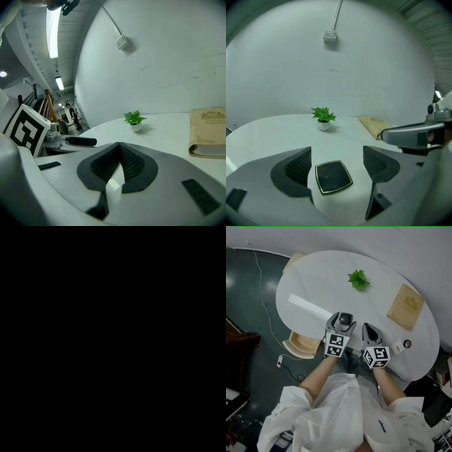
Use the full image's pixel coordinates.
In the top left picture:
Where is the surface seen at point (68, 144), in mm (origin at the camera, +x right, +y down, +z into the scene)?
(-90, 63, 115)

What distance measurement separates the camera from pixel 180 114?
26.1 centimetres

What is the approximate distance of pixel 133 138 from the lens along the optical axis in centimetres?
27.8

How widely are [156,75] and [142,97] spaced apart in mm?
179

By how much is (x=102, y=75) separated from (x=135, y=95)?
1.716 feet

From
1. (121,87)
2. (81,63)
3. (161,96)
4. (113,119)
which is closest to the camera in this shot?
(161,96)

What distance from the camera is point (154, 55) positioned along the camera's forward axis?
0.271 metres

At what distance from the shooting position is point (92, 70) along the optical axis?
0.925 m

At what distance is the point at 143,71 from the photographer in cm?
37.0

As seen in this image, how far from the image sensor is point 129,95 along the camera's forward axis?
1.808 ft

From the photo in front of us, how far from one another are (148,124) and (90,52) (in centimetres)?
124.2

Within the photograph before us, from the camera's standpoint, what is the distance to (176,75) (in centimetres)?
23.0

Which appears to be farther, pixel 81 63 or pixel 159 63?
pixel 81 63

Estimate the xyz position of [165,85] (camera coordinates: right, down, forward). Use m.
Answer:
(0.301, -0.157, 0.299)

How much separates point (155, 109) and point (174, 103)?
13.1 centimetres

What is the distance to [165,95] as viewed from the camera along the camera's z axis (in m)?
0.322

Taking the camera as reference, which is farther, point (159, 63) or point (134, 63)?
point (134, 63)
